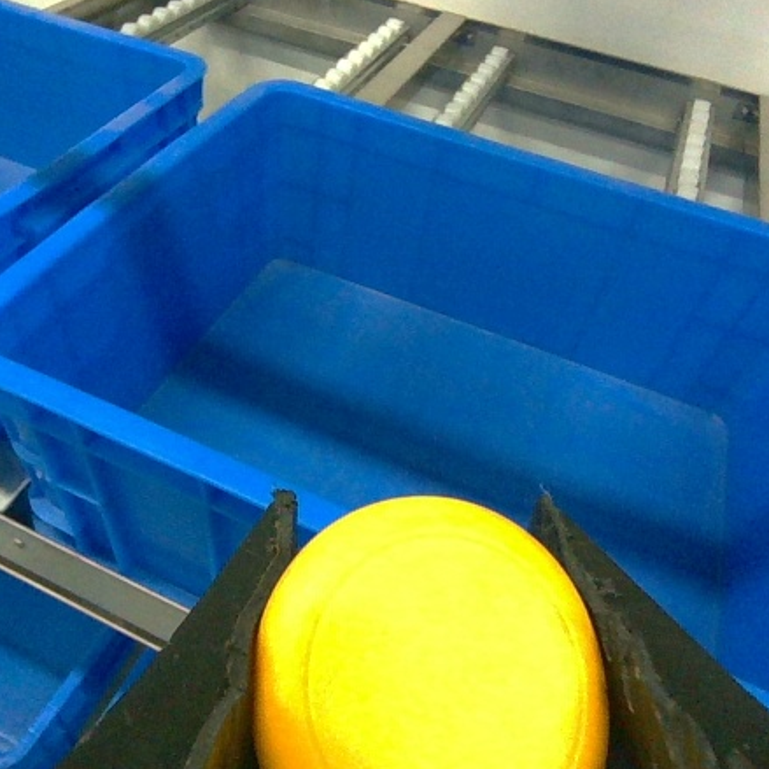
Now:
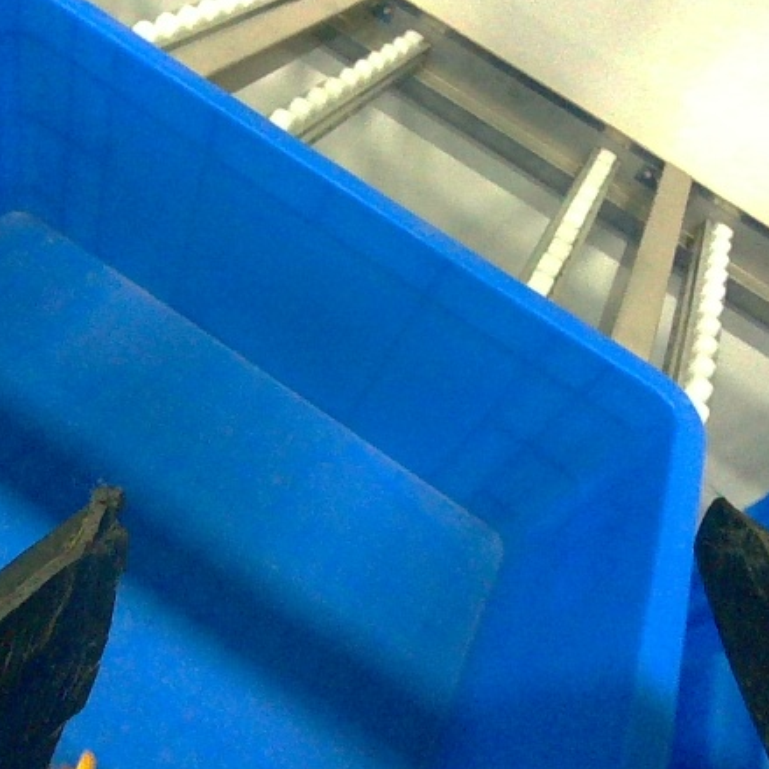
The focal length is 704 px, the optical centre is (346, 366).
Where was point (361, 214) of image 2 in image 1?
[567, 185]
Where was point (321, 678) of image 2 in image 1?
[617, 536]
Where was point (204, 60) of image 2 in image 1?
hidden
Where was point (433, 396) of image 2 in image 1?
[643, 312]
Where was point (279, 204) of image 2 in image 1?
[498, 195]
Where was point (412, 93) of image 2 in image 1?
[507, 100]
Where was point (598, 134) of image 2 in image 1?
[687, 88]
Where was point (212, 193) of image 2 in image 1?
[442, 202]
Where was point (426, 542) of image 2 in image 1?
[662, 431]
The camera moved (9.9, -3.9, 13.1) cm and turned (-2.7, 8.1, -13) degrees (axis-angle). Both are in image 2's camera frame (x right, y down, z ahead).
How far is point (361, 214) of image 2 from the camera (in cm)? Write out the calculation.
In image 1: (567, 185)
Lens distortion: small
Without the rotation = (567, 185) rotated by (2.7, -8.1, 13) degrees = (502, 199)
Disparity in x = 502 - 361 = 141 px
Pixels from centre = 502 - 346 = 156 px
Depth = (focal length * move right - pixels from centre * move ahead) / disparity = (704 * 9.9 - 156 * 13.1) / 141 = (6969.6 - 2043.6) / 141 = 4926 / 141 = 34.9 cm
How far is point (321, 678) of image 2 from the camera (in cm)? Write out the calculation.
In image 1: (617, 536)
Lens distortion: small
Without the rotation = (617, 536) rotated by (2.7, -8.1, 13) degrees = (468, 538)
Disparity in x = 468 - 321 = 147 px
Pixels from centre = 468 - 346 = 122 px
Depth = (focal length * move right - pixels from centre * move ahead) / disparity = (704 * 9.9 - 122 * 13.1) / 147 = (6969.6 - 1598.2) / 147 = 5371.4 / 147 = 36.5 cm
